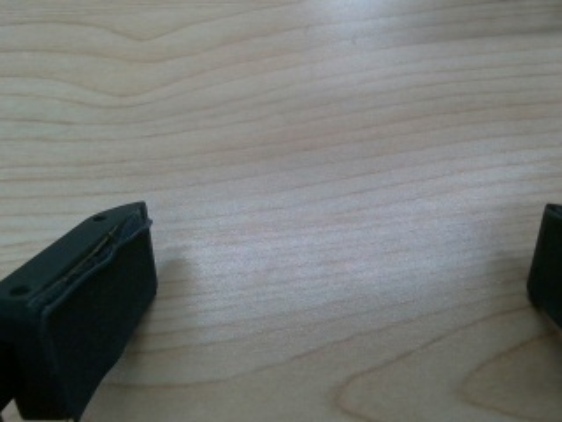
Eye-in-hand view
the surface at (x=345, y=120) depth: 12 cm
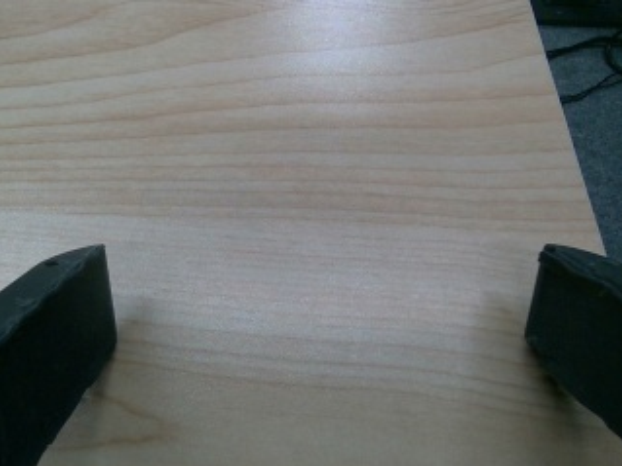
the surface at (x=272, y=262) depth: 10 cm
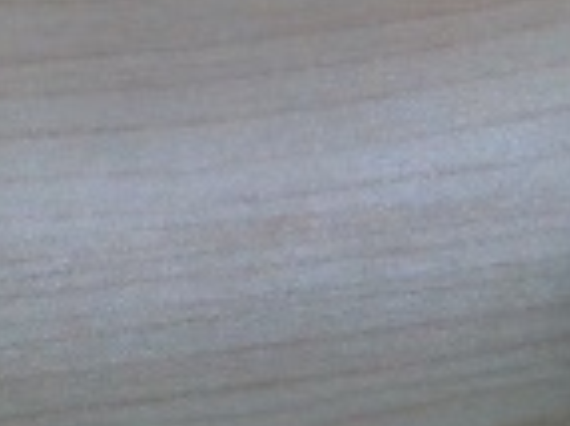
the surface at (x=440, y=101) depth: 11 cm
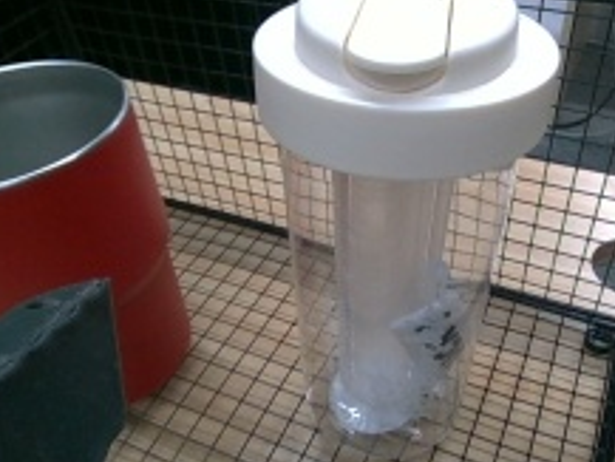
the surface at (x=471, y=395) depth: 28 cm
